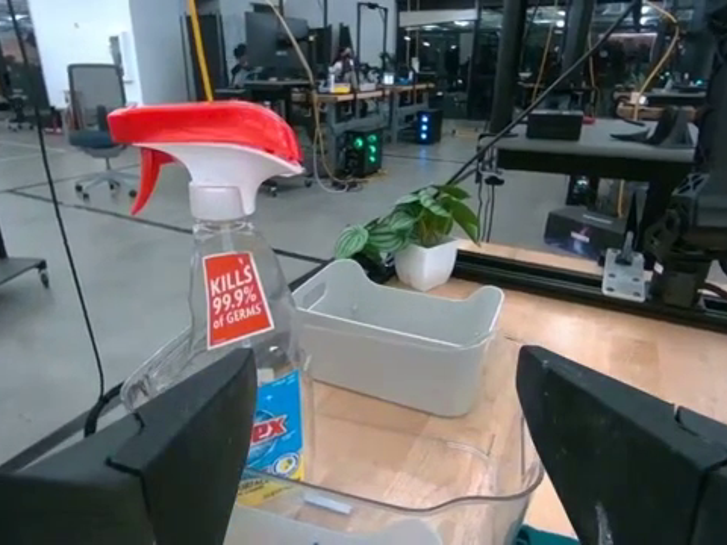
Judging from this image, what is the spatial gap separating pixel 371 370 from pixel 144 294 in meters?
2.382

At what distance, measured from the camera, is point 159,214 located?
3820 millimetres

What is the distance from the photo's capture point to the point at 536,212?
4.046 m

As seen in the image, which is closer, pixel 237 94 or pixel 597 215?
pixel 597 215

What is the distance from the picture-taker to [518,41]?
106.6 cm

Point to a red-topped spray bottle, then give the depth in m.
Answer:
(214,227), 0.252 m

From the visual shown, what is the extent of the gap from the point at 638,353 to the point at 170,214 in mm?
3790

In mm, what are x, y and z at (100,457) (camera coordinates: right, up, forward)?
(-33, -23, 59)

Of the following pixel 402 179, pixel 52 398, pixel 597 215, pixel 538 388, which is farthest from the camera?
pixel 402 179

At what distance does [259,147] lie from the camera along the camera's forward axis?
0.770 ft

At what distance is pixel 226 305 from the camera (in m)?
0.266

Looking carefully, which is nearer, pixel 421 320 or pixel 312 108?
pixel 421 320

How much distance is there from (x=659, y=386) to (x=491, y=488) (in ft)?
0.794

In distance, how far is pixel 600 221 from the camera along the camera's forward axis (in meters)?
3.340

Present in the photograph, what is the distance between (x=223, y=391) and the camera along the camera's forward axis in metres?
0.082

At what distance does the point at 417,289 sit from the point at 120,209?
3855 mm

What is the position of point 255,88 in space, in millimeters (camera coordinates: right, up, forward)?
(-943, 1594, 4212)

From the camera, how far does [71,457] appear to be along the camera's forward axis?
5.9 cm
